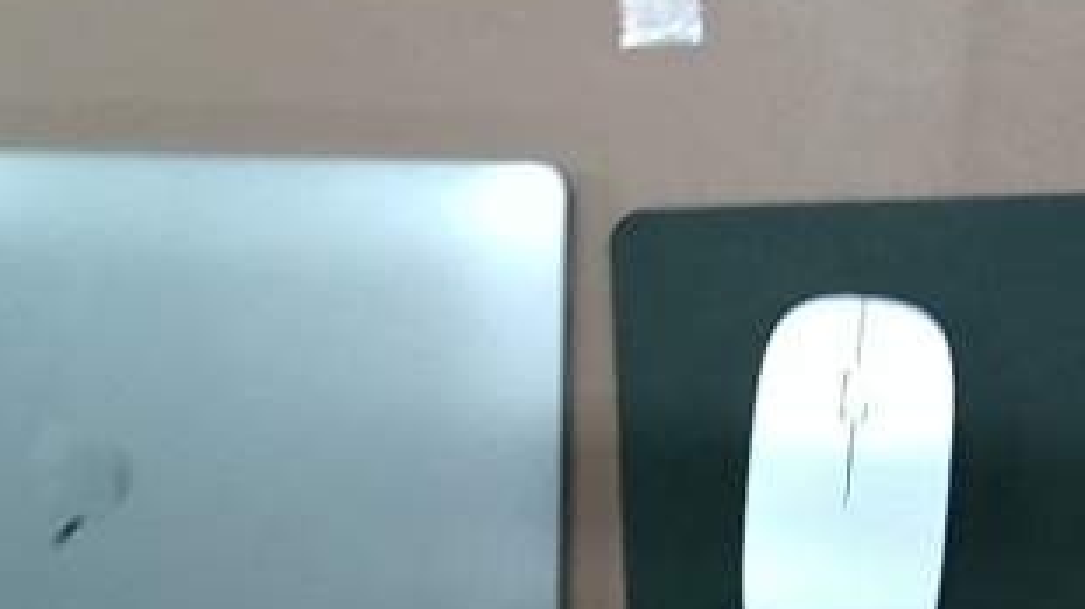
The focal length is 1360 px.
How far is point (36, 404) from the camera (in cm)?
42.4
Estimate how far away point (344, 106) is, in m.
0.417
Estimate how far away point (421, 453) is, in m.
0.411
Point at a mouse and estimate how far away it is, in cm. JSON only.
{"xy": [848, 481], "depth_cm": 40.4}
